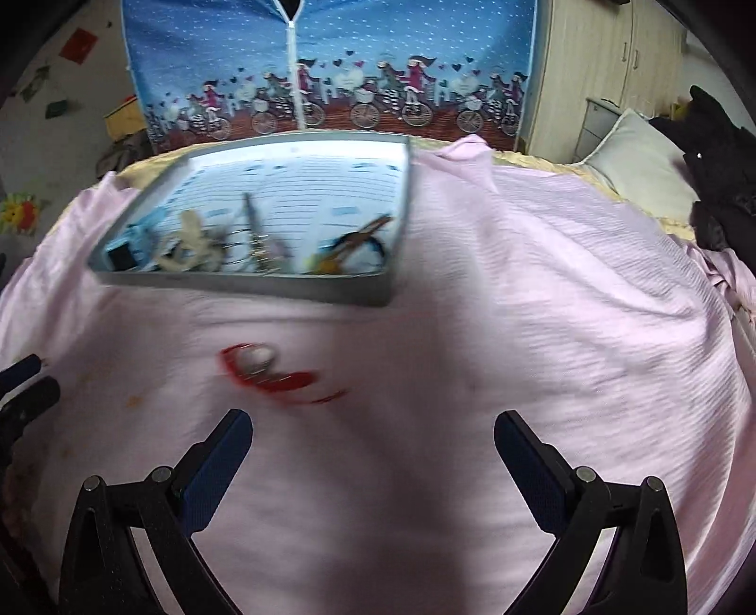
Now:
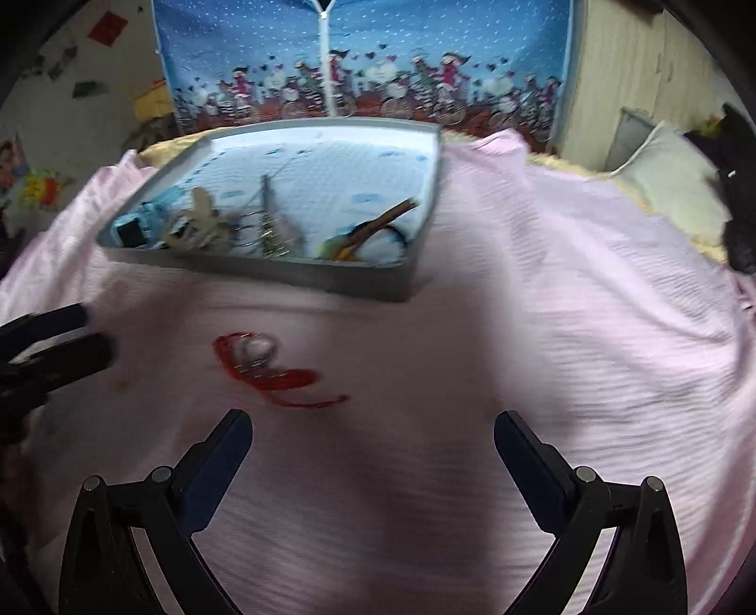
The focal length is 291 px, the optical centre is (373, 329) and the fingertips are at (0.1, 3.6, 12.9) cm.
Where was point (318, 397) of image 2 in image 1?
[318, 394]
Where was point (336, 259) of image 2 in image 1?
[322, 272]
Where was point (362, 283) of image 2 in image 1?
[347, 292]
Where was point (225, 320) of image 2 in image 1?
[226, 334]
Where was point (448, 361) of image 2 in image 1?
[429, 354]
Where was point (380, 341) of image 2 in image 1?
[368, 342]
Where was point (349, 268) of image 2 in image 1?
[335, 280]
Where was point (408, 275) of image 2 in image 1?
[388, 281]
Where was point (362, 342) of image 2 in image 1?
[352, 344]
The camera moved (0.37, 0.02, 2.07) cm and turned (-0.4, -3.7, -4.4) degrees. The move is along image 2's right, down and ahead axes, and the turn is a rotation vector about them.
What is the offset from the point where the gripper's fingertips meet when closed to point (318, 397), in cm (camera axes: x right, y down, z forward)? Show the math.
Same point in image 1: (318, 394)
Lens distortion: too large to triangulate
Estimated depth: about 13.2 cm
Right of the camera: about -2.6 cm
Down from the camera: about 3.2 cm
From the fingertips = (right, down, depth) - fingertips = (-2.6, 3.2, 13.2) - (0.1, 3.6, 12.9) = (-2.7, -0.4, 0.3) cm
Between the fingers? maybe
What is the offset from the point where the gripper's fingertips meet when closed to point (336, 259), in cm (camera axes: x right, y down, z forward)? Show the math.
Same point in image 1: (322, 272)
Lens distortion: too large to triangulate
Estimated depth: about 16.7 cm
Right of the camera = (x - centre x) * depth / focal length = (336 - 373) * 16.7 / 291 = -2.1 cm
Down from the camera = (y - centre y) * depth / focal length = (259 - 329) * 16.7 / 291 = -4.0 cm
From the fingertips = (right, down, depth) - fingertips = (-2.1, -4.0, 16.7) - (0.1, 3.6, 12.9) = (-2.2, -7.6, 3.8) cm
Between the fingers? no
